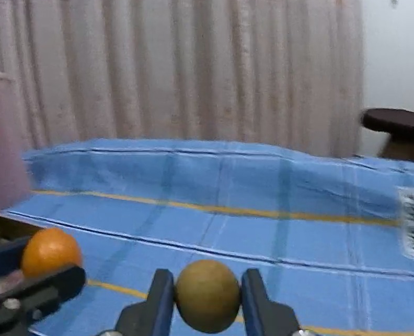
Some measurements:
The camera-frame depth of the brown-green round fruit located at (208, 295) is 4.2 in.
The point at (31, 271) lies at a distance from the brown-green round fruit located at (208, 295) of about 4.0 in.
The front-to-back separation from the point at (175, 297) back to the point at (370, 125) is 67.7 in.
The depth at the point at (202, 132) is 59.3 in.
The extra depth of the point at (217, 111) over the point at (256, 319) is 55.0 in.
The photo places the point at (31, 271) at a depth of 5.7 in.
